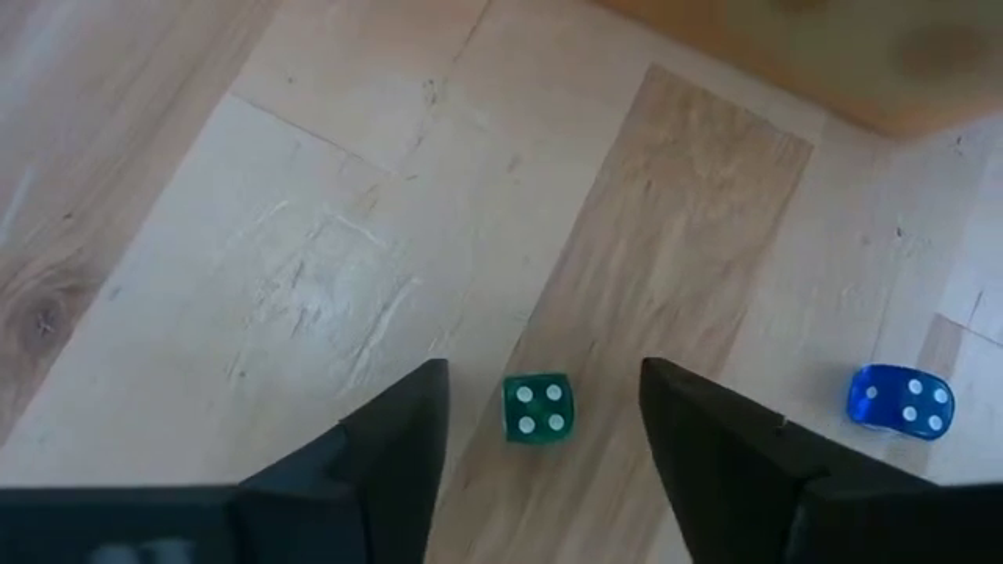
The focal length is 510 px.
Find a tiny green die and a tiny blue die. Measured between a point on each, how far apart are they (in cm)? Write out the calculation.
Tiny green die: at (538, 409), depth ≈ 10.1 cm
Tiny blue die: at (900, 401), depth ≈ 10.7 cm
Difference across the image ≈ 7.8 cm
Depth difference = 10.7 - 10.1 = 0.6 cm
Straight-line distance = sqrt(difference across the image^2 + depth difference^2) = sqrt(7.8^2 + 0.6^2) = 7.8 cm
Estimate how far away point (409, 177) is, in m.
0.119
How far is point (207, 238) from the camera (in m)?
0.113
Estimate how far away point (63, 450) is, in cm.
10.5
